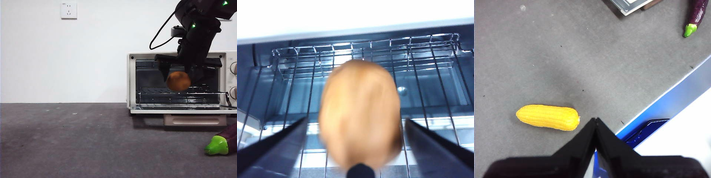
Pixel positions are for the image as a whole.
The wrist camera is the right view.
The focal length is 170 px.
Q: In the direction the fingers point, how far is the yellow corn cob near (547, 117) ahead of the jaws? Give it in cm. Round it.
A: around 19 cm
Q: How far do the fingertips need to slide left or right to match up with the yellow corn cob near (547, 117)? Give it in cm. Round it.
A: 10 cm left
